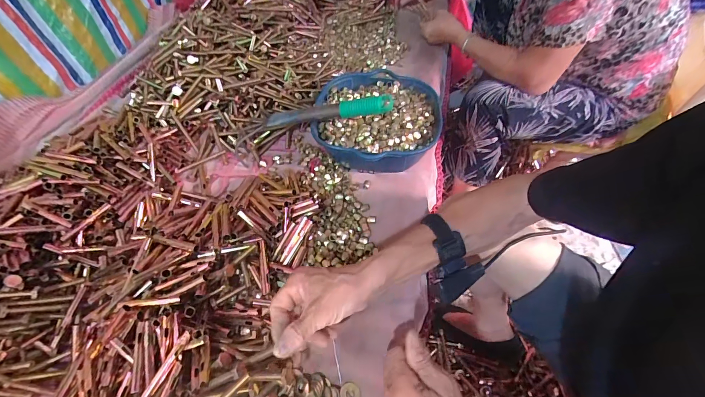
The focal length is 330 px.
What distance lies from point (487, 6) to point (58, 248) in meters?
1.134

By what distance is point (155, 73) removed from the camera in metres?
0.720

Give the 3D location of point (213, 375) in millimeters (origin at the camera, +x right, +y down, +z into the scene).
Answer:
(-167, 211, 390)

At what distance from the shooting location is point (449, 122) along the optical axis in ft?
3.638

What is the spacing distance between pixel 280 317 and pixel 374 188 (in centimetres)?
28.9

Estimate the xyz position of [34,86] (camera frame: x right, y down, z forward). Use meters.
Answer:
(-0.777, -0.272, 0.795)

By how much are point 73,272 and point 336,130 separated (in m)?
0.473

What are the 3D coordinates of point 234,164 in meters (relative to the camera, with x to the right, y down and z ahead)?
(-0.237, -0.069, 0.652)

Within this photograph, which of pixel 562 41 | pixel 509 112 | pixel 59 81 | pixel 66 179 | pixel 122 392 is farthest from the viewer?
pixel 59 81

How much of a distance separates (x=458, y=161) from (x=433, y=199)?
0.206 meters

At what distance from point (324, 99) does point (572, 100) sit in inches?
22.61

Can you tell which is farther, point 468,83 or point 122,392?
point 468,83

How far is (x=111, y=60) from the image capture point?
3.183 ft

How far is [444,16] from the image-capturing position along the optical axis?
2.560 ft

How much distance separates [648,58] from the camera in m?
0.694

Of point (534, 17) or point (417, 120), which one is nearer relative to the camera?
point (417, 120)

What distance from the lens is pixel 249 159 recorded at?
65.5 cm

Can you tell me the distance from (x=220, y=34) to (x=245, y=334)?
0.734 m

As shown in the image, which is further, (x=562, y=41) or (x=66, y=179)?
(x=562, y=41)

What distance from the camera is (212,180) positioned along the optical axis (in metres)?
0.636

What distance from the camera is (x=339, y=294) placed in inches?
13.99

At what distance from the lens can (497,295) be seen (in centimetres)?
59.5

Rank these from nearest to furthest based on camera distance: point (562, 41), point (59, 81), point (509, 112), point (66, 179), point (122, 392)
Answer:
1. point (122, 392)
2. point (66, 179)
3. point (562, 41)
4. point (509, 112)
5. point (59, 81)
